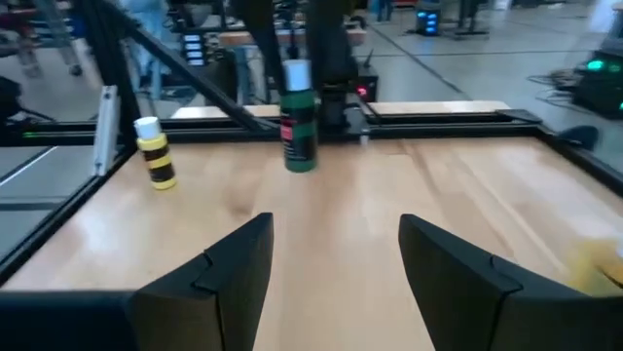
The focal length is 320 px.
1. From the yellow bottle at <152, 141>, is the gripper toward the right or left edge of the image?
right
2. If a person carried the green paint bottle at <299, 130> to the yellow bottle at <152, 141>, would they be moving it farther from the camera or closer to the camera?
farther
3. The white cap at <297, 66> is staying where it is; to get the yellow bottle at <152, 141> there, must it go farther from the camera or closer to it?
closer
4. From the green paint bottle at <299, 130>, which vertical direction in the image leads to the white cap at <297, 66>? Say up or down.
up
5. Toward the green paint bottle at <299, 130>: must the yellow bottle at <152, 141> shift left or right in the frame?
right
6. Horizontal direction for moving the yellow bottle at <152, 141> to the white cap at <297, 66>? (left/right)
right
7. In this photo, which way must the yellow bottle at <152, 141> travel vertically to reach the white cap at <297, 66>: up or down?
up
